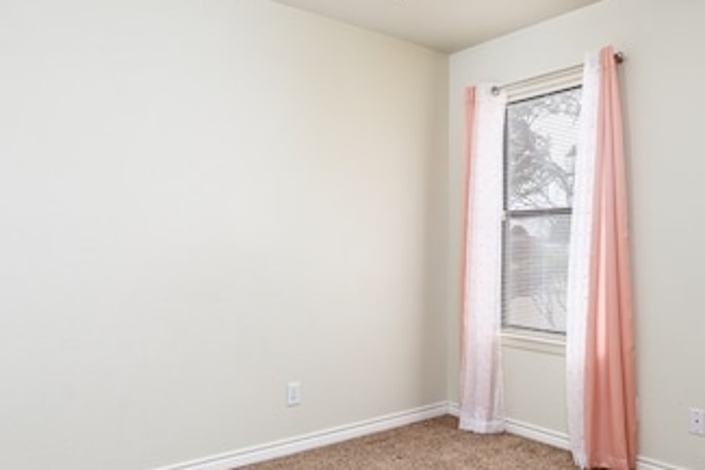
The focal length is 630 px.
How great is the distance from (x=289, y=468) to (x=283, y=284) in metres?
0.95

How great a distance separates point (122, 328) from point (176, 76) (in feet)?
4.00

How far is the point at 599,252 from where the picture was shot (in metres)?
3.06

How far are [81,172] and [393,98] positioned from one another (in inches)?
73.0

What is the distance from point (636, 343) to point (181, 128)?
2.49m

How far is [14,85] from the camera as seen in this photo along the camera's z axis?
2.76m

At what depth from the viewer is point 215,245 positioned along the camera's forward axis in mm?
3262

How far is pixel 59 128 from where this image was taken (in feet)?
9.40

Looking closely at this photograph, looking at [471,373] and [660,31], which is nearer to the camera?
[660,31]

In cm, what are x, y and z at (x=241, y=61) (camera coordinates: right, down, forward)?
(-55, -90, 336)

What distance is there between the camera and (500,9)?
11.1ft

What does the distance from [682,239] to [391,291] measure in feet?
5.69

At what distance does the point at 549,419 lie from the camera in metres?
3.47

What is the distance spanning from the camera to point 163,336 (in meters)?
3.10

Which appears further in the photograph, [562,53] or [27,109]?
[562,53]

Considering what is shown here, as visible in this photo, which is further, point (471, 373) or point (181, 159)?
point (471, 373)

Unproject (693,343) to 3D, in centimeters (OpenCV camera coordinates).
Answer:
(161, 51, 277)

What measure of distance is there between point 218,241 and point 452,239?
1.63m

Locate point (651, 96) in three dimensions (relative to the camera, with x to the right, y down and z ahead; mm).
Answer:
(1502, -692, 2976)

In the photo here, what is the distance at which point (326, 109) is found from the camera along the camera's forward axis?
364 cm

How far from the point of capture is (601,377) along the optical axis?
302 cm
